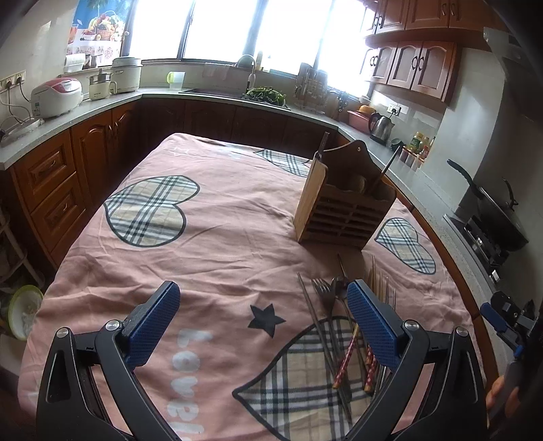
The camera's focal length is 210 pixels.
> Give me the depth of the point at (189, 362).
170 mm.
> In this picture, how far from the camera is the point at (256, 204)?
404 mm.
> distance camera the point at (256, 197)
423 mm.
